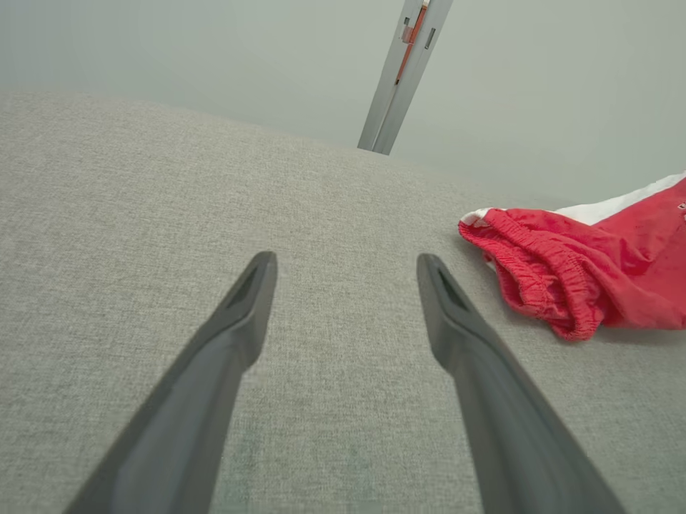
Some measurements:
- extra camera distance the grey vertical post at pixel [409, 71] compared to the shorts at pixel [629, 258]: 36 centimeters.
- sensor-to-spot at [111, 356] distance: 16 centimeters.
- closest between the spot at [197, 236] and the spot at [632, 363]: The spot at [197, 236].
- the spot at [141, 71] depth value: 61 centimeters.
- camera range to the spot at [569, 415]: 21 centimeters.
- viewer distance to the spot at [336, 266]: 24 centimeters.
